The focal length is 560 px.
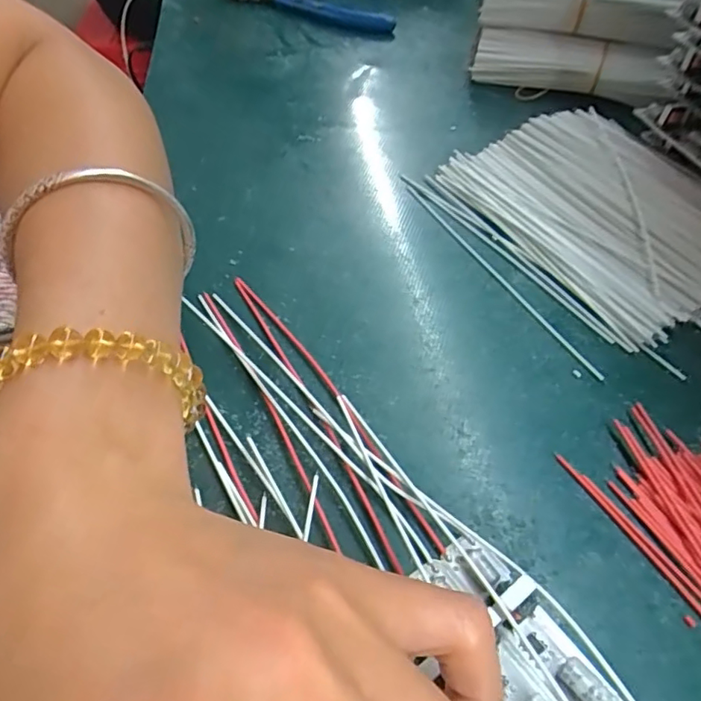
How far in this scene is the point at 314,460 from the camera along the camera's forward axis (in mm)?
188

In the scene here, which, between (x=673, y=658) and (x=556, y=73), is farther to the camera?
(x=556, y=73)

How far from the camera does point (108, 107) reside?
0.227 metres

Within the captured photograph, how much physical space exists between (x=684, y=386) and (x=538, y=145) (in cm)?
15.1

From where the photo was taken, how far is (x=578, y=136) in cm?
29.6

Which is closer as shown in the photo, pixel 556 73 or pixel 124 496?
pixel 124 496

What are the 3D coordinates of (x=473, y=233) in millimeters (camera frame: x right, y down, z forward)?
(59, -56, 268)

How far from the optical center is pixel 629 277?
0.243 meters

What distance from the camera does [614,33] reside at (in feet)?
1.047

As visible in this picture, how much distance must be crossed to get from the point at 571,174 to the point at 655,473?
15.8 centimetres

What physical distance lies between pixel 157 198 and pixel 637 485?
0.636ft

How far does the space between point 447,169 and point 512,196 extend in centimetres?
3.7

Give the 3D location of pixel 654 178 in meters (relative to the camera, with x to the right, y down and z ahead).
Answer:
(0.150, -0.085, 0.276)

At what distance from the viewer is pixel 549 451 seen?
0.637 ft

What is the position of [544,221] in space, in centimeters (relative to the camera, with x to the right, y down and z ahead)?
(9.4, -6.2, 26.9)

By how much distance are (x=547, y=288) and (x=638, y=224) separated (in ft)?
0.178

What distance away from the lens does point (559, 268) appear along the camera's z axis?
0.823ft

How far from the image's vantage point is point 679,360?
0.719 ft

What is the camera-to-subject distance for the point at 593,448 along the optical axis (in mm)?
196

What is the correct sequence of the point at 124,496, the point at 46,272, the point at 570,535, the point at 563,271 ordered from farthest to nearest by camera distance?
the point at 563,271
the point at 46,272
the point at 570,535
the point at 124,496

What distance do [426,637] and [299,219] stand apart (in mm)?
203

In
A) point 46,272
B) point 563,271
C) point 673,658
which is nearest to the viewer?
point 673,658

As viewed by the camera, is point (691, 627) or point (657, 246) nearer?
point (691, 627)
